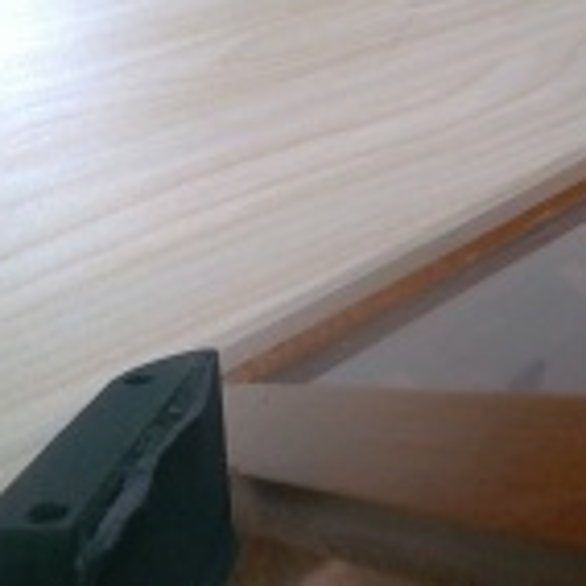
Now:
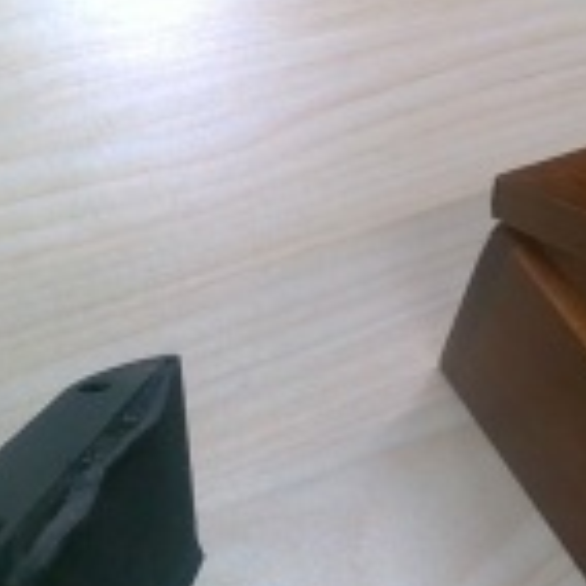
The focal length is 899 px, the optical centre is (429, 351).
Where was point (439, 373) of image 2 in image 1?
hidden
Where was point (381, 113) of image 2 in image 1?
[45, 266]
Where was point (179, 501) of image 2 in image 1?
on the gripper
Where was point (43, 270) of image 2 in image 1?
out of view
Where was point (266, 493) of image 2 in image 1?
out of view
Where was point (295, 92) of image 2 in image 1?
out of view
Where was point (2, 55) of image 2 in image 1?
out of view
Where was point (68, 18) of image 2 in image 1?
out of view
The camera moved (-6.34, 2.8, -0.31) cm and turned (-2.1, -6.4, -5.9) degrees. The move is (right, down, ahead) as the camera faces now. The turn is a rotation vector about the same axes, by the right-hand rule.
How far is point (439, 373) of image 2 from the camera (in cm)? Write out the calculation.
In image 1: hidden, so can't triangulate
Depth: about 22.3 cm
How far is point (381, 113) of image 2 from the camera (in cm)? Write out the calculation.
In image 1: (45, 266)
Lens distortion: small
Without the rotation = (45, 266) rotated by (2.1, 6.4, 5.9) degrees = (169, 204)
Disparity in x = 169 - 381 = -212 px
Pixels from centre = 169 - 429 = -260 px
Depth = (focal length * move right - pixels from centre * move ahead) / disparity = (899 * (-6.34) - (-260) * (-0.31)) / (-212) = (-5699.66 - 80.6) / (-212) = -5780.26 / (-212) = 27.3 cm
